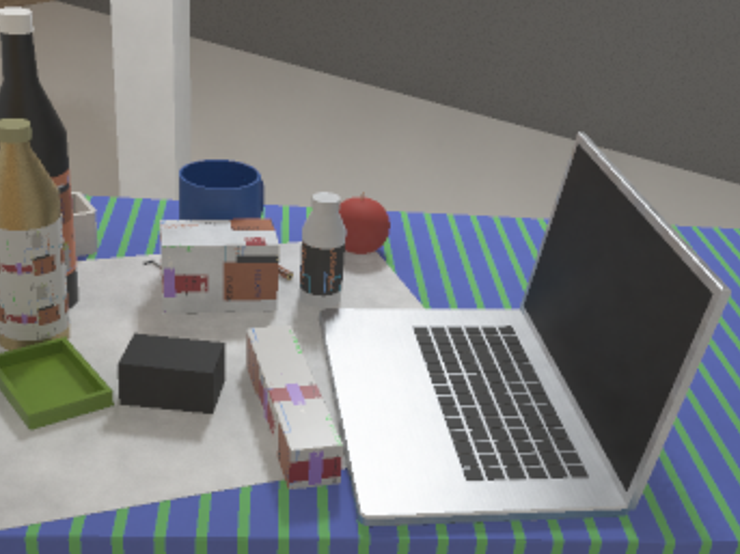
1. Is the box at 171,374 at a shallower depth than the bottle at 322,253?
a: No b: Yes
b
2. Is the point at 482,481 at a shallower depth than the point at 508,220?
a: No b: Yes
b
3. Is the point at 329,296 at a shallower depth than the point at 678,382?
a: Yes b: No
b
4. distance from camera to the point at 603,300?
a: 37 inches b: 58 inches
a
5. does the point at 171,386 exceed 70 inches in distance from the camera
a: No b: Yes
a
